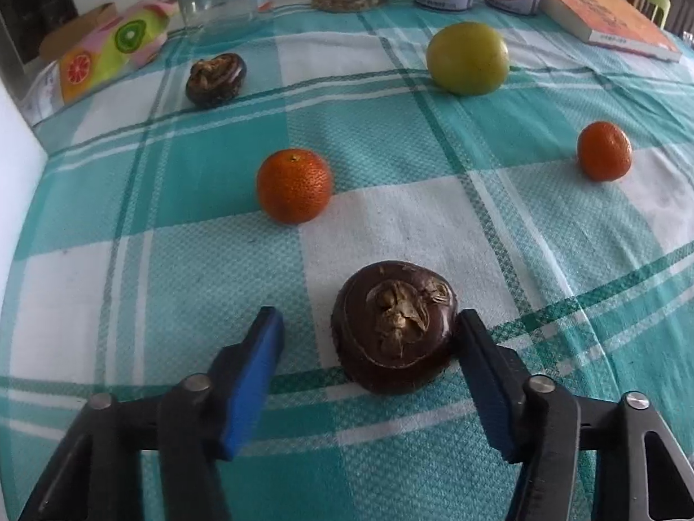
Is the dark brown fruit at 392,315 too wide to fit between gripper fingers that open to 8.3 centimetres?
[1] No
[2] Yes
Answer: 1
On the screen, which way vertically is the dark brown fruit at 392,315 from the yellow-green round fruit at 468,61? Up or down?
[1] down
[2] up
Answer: 1
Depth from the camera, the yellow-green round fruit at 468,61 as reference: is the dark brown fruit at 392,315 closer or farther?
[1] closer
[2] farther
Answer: 1
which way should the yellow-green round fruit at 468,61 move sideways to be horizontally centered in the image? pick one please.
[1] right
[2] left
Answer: 2
